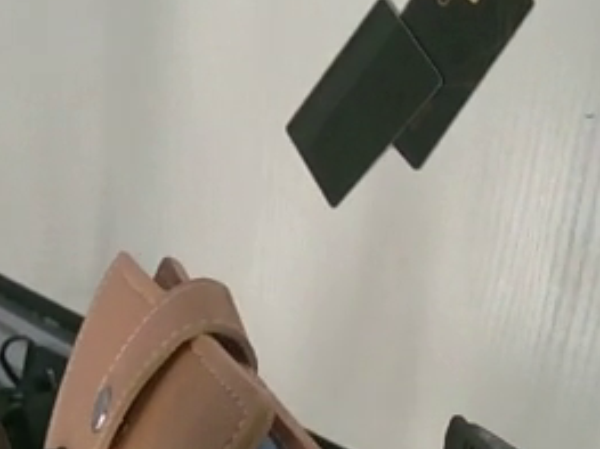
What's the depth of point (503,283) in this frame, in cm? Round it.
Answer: 37 cm
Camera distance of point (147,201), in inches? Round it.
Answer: 22 in
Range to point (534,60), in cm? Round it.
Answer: 35 cm
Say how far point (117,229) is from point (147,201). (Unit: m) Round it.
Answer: 0.04 m
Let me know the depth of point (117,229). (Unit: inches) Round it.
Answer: 23 in
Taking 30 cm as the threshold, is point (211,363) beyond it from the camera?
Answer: Nope
